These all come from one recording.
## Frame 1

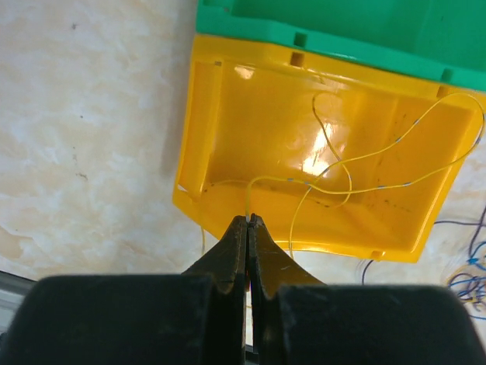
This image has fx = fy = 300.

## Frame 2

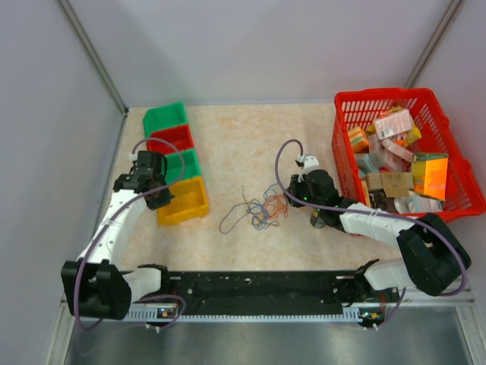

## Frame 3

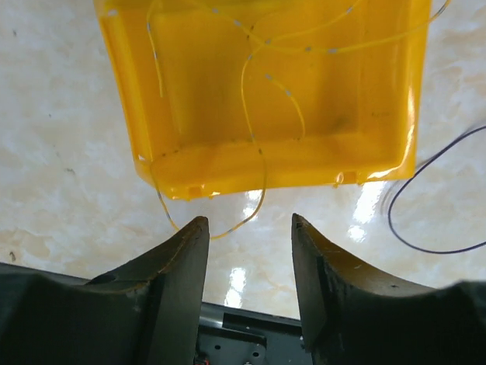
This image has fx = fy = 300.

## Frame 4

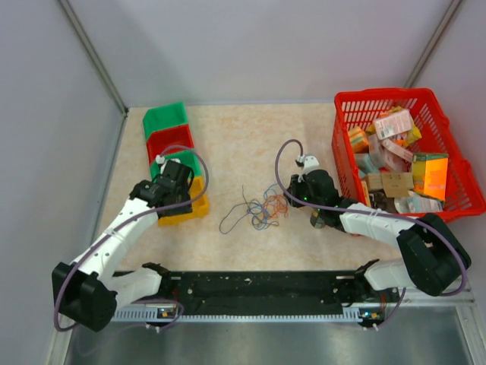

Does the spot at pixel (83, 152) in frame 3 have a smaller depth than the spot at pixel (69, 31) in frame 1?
nope
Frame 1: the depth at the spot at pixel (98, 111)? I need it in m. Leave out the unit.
0.231
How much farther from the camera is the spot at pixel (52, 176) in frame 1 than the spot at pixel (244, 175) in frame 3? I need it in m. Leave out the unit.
0.072
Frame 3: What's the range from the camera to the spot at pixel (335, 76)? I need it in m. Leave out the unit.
0.219
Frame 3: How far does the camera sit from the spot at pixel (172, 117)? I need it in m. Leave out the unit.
0.237
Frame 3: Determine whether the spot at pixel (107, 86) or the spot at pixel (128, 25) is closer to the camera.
spot at pixel (128, 25)
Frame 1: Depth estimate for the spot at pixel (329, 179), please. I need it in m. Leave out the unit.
0.268
